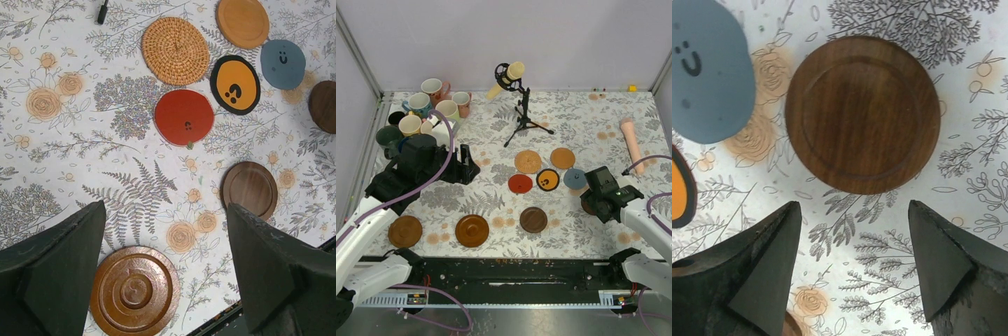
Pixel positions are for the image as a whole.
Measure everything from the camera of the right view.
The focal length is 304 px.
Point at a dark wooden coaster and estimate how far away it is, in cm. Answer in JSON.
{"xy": [862, 114], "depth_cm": 17.0}
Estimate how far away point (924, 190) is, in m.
0.183
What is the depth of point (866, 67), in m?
0.160
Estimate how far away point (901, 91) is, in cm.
16.0
